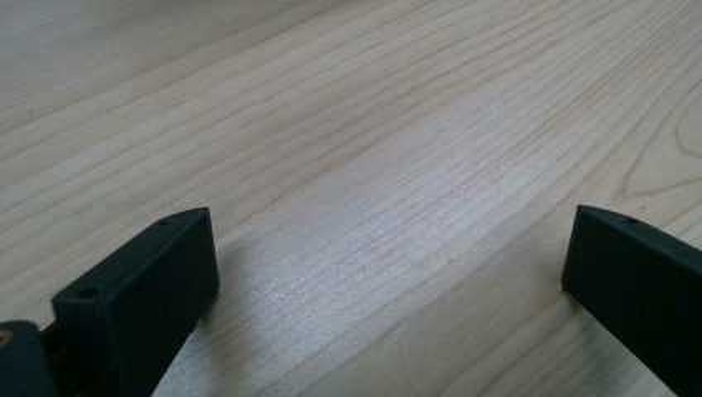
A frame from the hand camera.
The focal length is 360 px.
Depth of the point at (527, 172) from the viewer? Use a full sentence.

Measured from the camera, the point at (527, 172) is 13.5 centimetres away.

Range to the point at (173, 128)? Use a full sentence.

Along the camera's viewing axis, the point at (173, 128) is 14.6 centimetres out.

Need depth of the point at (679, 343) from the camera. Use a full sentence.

The point at (679, 343) lies at roughly 6.6 centimetres from the camera.

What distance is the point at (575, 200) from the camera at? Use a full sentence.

In camera coordinates, the point at (575, 200) has a depth of 12.9 centimetres.

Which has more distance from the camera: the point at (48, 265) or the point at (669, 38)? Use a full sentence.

Of the point at (669, 38) and the point at (48, 265), the more remote from the camera is the point at (669, 38).

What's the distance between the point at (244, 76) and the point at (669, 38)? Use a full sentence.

As the crow flies, the point at (244, 76) to the point at (669, 38) is 19.4 centimetres.

